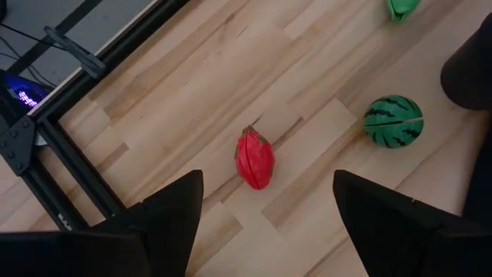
Measured against the striped green ball and the glossy red fruit, the gripper tips sit closer to the glossy red fruit.
